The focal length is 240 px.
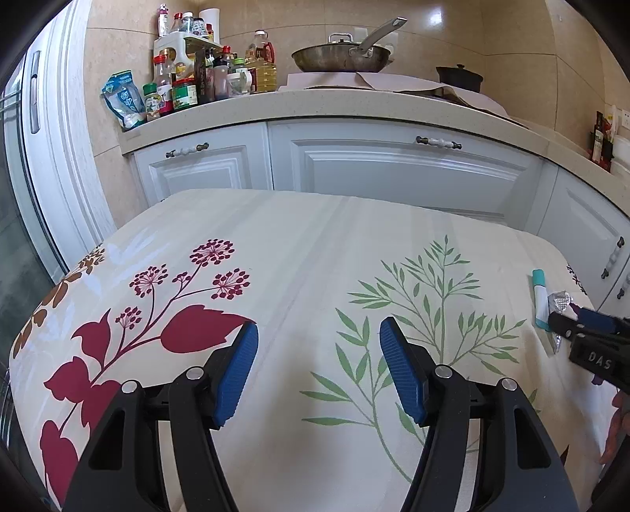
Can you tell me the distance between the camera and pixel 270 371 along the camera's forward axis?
14.8 centimetres

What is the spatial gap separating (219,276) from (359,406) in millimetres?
176

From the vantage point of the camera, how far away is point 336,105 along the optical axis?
16.42 inches

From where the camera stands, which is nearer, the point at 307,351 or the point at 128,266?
the point at 307,351

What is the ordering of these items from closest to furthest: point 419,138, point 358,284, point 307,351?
point 307,351 < point 358,284 < point 419,138

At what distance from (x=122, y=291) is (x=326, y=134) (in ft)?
1.56

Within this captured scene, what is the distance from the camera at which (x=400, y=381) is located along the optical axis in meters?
0.09

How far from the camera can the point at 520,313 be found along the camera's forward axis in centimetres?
17.0

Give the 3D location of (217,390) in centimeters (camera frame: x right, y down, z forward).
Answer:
(-3.4, 4.3, 6.9)

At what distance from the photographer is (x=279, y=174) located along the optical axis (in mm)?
538

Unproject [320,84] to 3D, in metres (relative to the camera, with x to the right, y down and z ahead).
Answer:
(0.005, -0.462, 0.497)

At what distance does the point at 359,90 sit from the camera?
0.39 metres

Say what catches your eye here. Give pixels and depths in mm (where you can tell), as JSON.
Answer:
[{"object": "pan", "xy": [342, 54]}, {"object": "packet", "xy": [560, 302]}, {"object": "counter", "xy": [315, 104], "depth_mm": 417}, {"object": "dark pot", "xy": [458, 77]}]

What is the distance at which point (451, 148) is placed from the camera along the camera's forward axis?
469mm

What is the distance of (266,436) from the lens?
11.3 centimetres

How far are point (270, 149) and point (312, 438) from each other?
0.54 m

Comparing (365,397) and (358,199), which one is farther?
(358,199)

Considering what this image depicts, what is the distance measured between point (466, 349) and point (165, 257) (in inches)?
12.93
